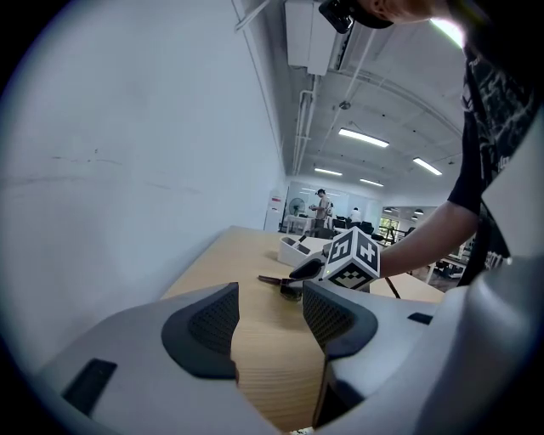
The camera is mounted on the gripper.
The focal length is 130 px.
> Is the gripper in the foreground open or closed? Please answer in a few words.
It is open.
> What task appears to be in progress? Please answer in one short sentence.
A person appears to be using a hand-held device bearing a patterned marker cube to handle a dark object on the table.
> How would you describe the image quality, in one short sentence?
The image is brightly lit but somewhat soft, with wide-angle distortion and dark corners.
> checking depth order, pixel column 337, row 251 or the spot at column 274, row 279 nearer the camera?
The nearer one is pixel column 337, row 251.
